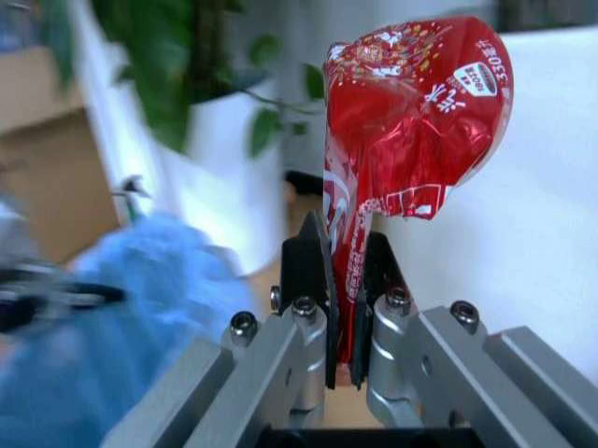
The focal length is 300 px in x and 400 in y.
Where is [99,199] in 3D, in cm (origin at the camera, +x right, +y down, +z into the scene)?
(-78.7, -7.7, 119.5)

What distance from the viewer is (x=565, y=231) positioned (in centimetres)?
31.3

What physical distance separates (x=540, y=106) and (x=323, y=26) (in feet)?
2.730

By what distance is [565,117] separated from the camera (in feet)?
0.912

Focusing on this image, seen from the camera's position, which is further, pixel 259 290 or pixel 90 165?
pixel 90 165

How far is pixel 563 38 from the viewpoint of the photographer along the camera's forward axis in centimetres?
26.1

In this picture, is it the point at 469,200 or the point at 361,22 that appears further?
the point at 361,22

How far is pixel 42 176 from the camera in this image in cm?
105.3

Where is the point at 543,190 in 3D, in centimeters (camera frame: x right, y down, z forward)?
(25.7, -2.6, 30.8)

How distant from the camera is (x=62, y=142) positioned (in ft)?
3.517

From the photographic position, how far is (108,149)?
1052mm

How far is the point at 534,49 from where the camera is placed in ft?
0.900

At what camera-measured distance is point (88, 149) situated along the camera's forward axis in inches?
44.69

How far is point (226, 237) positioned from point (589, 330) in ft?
2.511

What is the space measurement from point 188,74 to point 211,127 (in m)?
0.164

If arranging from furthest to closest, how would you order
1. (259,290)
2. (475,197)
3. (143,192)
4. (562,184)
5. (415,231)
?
(143,192) > (259,290) > (415,231) > (475,197) > (562,184)

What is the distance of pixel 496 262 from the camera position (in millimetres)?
362

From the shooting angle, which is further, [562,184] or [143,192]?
[143,192]

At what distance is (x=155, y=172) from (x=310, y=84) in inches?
28.51

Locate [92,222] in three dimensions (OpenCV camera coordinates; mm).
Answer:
(-816, -7, 1192)

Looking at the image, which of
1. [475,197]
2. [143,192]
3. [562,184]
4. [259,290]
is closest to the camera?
[562,184]

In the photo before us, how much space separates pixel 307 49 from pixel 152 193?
2.209 ft

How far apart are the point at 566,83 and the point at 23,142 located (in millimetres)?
1377
